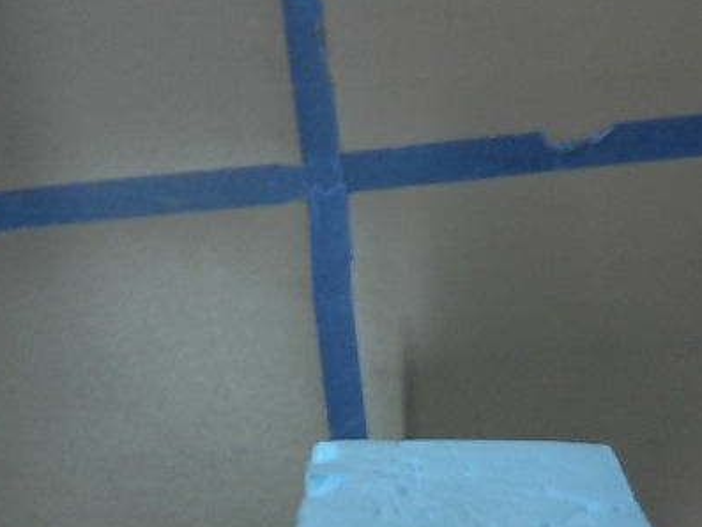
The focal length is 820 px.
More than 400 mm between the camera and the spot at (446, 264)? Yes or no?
no

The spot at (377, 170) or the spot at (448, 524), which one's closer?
the spot at (448, 524)

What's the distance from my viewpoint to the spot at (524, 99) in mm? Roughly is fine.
about 198 mm

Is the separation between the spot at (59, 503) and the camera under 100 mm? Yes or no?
no

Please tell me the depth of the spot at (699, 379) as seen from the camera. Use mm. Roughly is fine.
about 200 mm

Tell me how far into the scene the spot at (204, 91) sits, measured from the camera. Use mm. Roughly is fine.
about 208 mm

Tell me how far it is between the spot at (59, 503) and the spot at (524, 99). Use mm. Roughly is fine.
about 163 mm

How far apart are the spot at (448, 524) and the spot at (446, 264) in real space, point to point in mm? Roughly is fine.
about 90 mm

